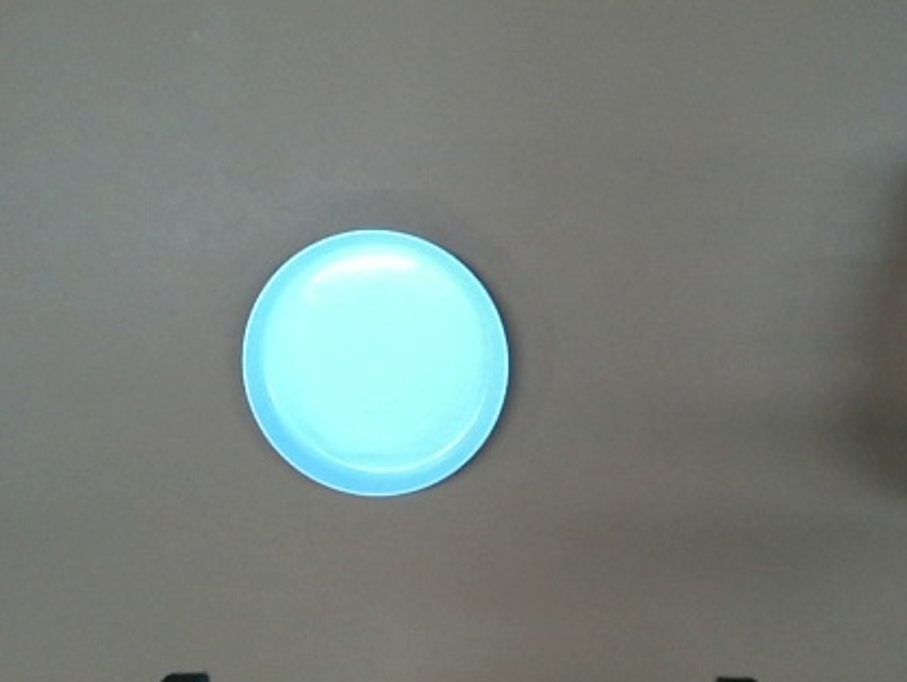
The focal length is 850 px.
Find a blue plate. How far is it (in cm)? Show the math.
Location: (373, 334)
Edge pixels: (244, 362), (507, 362)
Size in the image = 507 - 244 = 263 px
Real size: about 18.4 cm
Depth = focal length * real size / size in the image = 850 * 18.4 / 263 = 59.5 cm
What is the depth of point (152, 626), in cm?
63.7
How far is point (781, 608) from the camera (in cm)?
63.0
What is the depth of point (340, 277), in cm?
59.7
